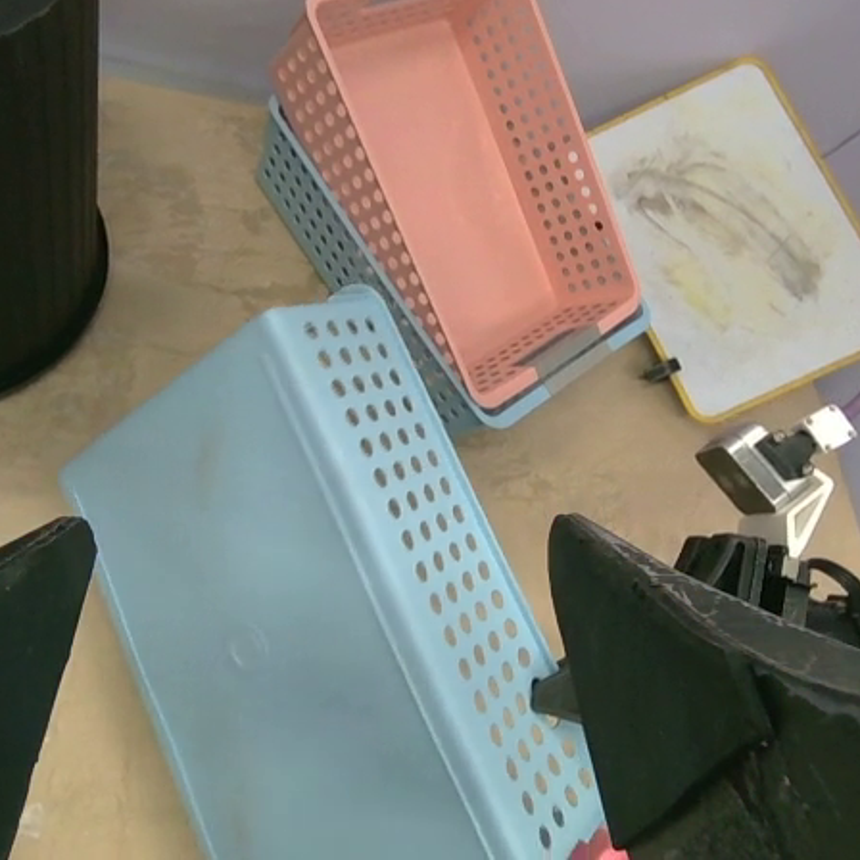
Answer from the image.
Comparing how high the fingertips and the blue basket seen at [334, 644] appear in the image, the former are higher.
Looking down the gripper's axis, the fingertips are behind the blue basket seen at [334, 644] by 2.2 inches.
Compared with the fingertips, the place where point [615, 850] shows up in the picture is lower.
